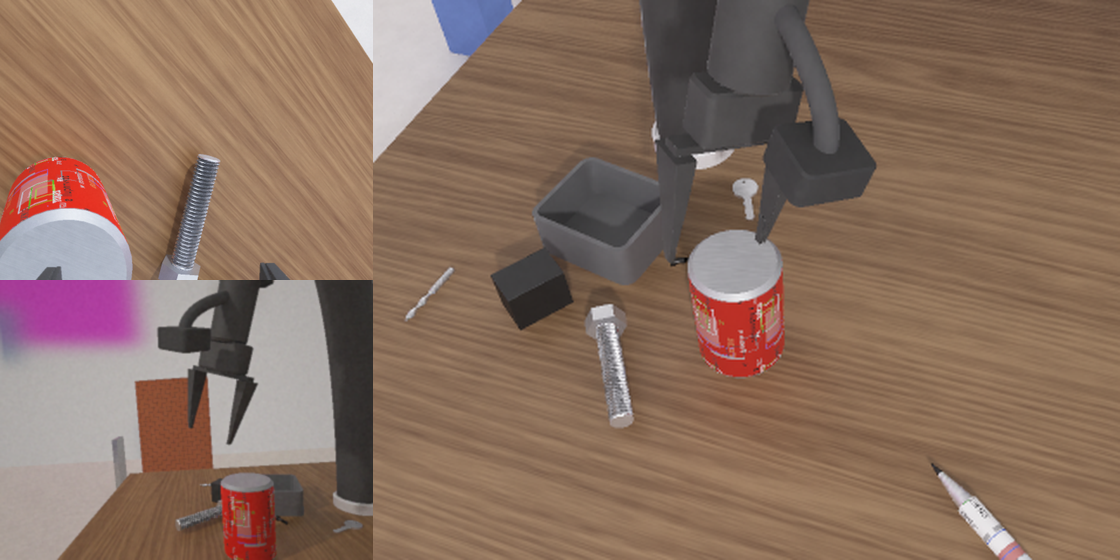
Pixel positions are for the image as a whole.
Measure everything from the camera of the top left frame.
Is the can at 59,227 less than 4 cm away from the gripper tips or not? No.
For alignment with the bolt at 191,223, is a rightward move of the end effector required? Yes.
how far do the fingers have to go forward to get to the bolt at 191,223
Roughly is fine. 0.17 m.
